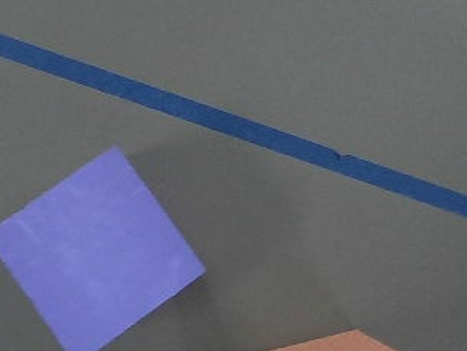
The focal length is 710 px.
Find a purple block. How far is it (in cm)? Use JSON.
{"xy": [94, 249], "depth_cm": 26.7}
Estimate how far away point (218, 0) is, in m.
0.334
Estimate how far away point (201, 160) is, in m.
0.330
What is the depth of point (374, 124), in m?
0.335
